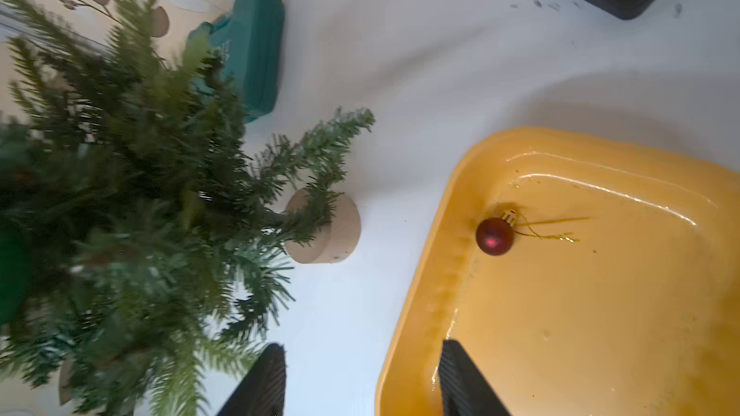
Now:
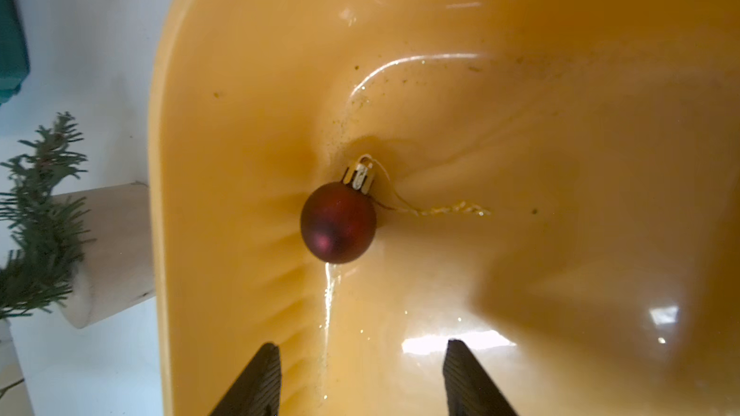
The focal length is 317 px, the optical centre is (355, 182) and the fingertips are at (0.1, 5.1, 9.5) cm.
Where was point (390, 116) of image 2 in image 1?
[526, 196]
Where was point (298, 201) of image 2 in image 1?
[472, 222]
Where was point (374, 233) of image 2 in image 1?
[511, 245]
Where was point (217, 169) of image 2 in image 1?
[460, 197]
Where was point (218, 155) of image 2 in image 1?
[462, 191]
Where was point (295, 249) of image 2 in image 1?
[465, 245]
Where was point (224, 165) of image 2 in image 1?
[461, 196]
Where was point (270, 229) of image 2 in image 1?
[462, 231]
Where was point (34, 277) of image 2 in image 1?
[308, 225]
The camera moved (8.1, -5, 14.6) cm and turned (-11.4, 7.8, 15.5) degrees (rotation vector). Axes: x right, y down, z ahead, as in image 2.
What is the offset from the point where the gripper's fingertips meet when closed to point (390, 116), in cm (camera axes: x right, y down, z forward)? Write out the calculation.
In image 1: (526, 196)
Lens distortion: small
Without the rotation = (526, 196) rotated by (11.4, -7.8, -15.5) degrees = (467, 95)
Parallax in x = 467 - 390 = 77 px
Pixels from centre = 467 - 355 = 112 px
Depth = (focal length * move right - pixels from centre * move ahead) / parallax = (317 * 8.1 - 112 * 14.6) / 77 = (2567.7 - 1635.2) / 77 = 932.5 / 77 = 12.1 cm
Right of the camera ≈ 1.4 cm
Down from the camera ≈ -2.3 cm
From the fingertips = (right, down, depth) - fingertips = (1.4, -2.3, 12.1) - (0.1, 5.1, 9.5) = (1.3, -7.4, 2.6) cm
Between the fingers? no
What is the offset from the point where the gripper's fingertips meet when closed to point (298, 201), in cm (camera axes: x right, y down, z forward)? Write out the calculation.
In image 1: (472, 222)
Lens distortion: small
Without the rotation = (472, 222) rotated by (11.4, -7.8, -15.5) degrees = (424, 133)
Parallax in x = 424 - 298 = 126 px
Pixels from centre = 424 - 355 = 69 px
Depth = (focal length * move right - pixels from centre * move ahead) / parallax = (317 * 8.1 - 69 * 14.6) / 126 = (2567.7 - 1007.4) / 126 = 1560.3 / 126 = 12.4 cm
Right of the camera = (x - centre x) * depth / focal length = (298 - 355) * 12.4 / 317 = -2.2 cm
Down from the camera = (y - centre y) * depth / focal length = (201 - 182) * 12.4 / 317 = 0.7 cm
From the fingertips = (right, down, depth) - fingertips = (-2.2, 0.7, 12.4) - (0.1, 5.1, 9.5) = (-2.3, -4.4, 2.9) cm
Between the fingers? no
